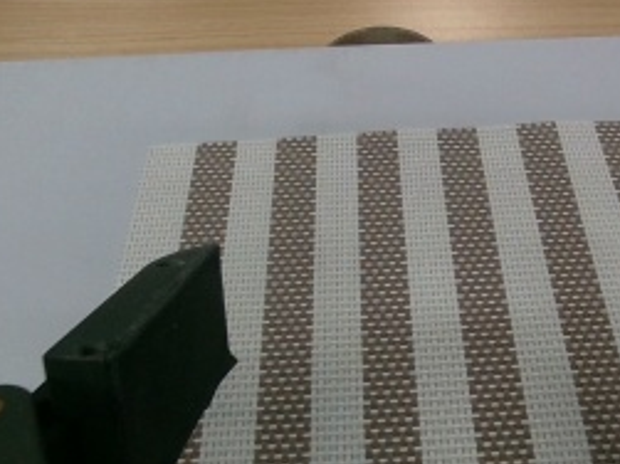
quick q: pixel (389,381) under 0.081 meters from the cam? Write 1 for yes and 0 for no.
0
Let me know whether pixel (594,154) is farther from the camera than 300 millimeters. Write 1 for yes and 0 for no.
0
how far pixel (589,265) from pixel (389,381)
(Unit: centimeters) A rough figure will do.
I get 6 centimeters.
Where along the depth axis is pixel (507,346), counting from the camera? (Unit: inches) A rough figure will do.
Around 4 inches.
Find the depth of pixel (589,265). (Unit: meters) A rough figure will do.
The depth is 0.12 meters.
